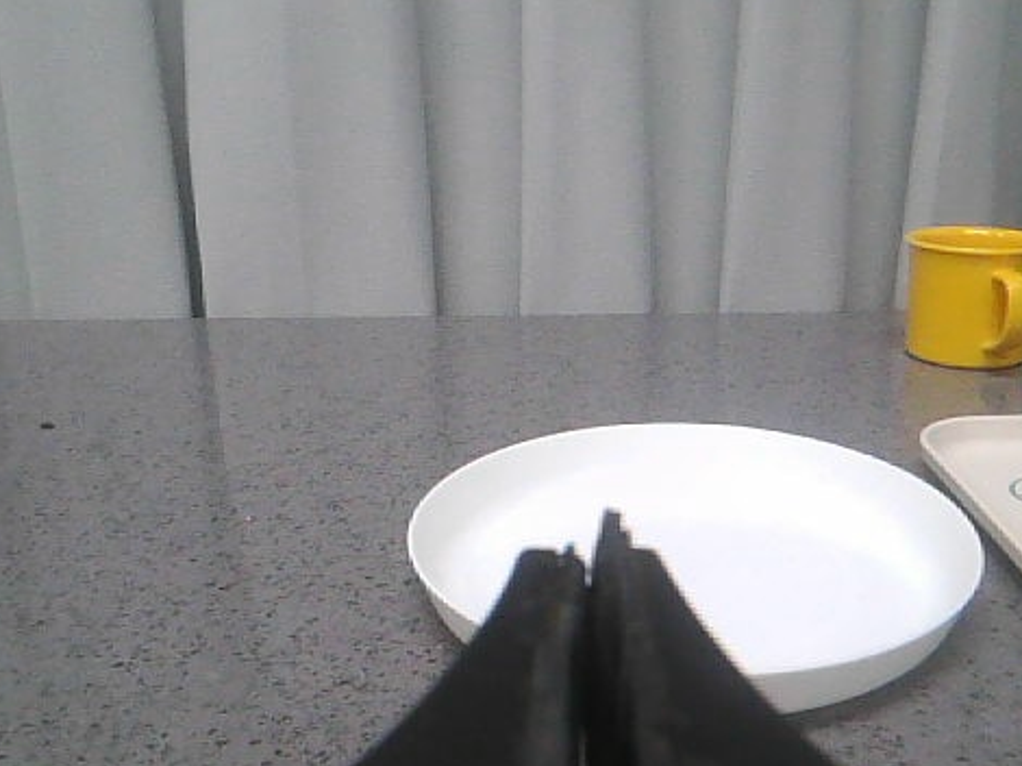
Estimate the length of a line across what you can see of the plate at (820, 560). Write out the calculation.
Actual size ≈ 18.1 cm
Edge pixels: (430, 492), (960, 610)
Size in the image = √((960 − 430)² + (610 − 492)²) = 543 px
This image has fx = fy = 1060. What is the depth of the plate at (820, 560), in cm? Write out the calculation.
Depth = focal length × actual size / size in the image = 1060 × 18.1 / 543 = 35.3 cm
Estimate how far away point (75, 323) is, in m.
0.71
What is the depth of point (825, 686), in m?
0.28
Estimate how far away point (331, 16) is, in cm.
64.8
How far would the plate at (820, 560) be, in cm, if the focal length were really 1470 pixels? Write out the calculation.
Depth = focal length × actual size / size in the image = 1470 × 18.1 / 543 = 49.0 cm
